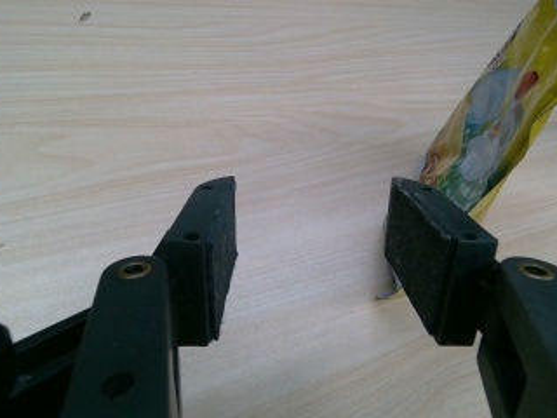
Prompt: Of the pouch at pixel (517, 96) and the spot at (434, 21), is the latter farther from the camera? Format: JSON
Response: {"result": true}

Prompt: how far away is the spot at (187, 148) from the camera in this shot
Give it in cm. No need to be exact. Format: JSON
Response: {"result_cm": 21}

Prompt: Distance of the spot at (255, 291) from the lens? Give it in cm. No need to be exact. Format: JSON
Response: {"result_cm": 16}

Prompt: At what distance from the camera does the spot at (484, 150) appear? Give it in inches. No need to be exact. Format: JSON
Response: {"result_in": 7}

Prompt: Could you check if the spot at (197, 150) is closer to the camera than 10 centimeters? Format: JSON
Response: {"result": false}

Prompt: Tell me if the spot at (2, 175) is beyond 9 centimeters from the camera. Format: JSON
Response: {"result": true}

